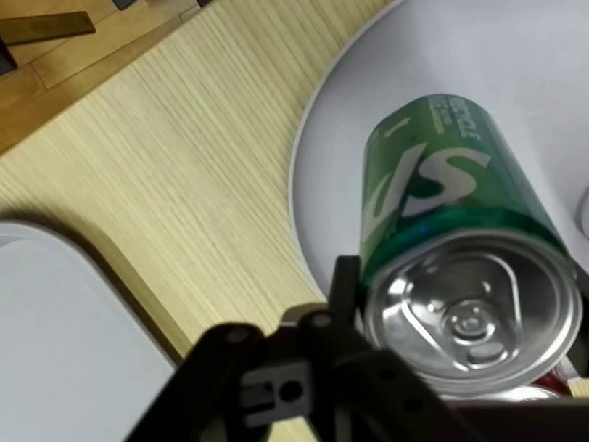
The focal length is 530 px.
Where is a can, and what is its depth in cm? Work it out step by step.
Location: (473, 308)
Endpoints: (367, 297), (541, 204)
Apparent size = √((541 - 367)² + (297 - 204)²) = 197 px
True size ≈ 5.3 cm
Depth = focal length × true size / apparent size = 530 × 5.3 / 197 = 14.3 cm
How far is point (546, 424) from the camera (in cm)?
8.9
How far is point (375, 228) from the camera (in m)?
0.153
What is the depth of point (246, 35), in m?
0.285
